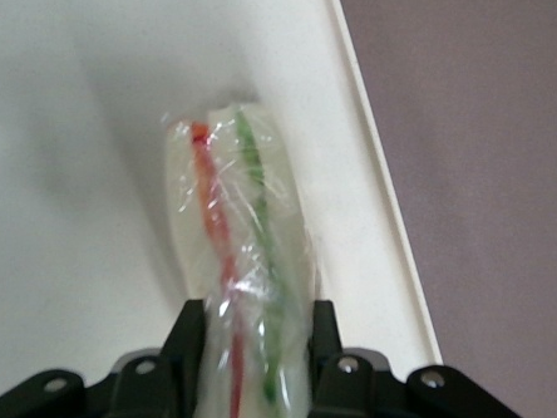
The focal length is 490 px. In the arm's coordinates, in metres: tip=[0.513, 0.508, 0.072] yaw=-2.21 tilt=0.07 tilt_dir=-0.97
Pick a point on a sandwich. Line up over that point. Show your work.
Sandwich: pixel (240, 245)
Going straight down, the gripper lands at: (262, 322)
Error right in the picture ≈ -0.006 m
Error up in the picture ≈ 0.025 m
Picture right, in the arm's axes = (cos(yaw), sin(yaw)) = (cos(-2.21), sin(-2.21)) = (-0.597, -0.803)
Picture up, in the arm's axes = (-sin(yaw), cos(yaw)) = (0.803, -0.597)
Move = error right × picture right + error up × picture up = -0.006 × (-0.597, -0.803) + 0.025 × (0.803, -0.597) = (0.024, -0.010) m
Target = tip + move = (0.513, 0.508) + (0.024, -0.010) = (0.537, 0.498) m
Distance to move = √(0.024² + (-0.010)²) = 0.026 m
Lined up already (within 0.02 m)? 0.026 ≥ 0.02, so no
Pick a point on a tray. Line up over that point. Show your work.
Tray: pixel (38, 80)
Going straight down, the gripper lands at: (262, 322)
Error right in the picture ≈ -0.105 m
Error up in the picture ≈ 0.086 m
Picture right, in the arm's axes = (cos(yaw), sin(yaw)) = (cos(-2.21), sin(-2.21)) = (-0.597, -0.803)
Picture up, in the arm's axes = (-sin(yaw), cos(yaw)) = (0.803, -0.597)
Move = error right × picture right + error up × picture up = -0.105 × (-0.597, -0.803) + 0.086 × (0.803, -0.597) = (0.132, 0.033) m
Target = tip + move = (0.513, 0.508) + (0.132, 0.033) = (0.645, 0.541) m
Distance to move = √(0.132² + 0.033²) = 0.136 m
Lined up already (within 0.02 m)? 0.136 ≥ 0.02, so no
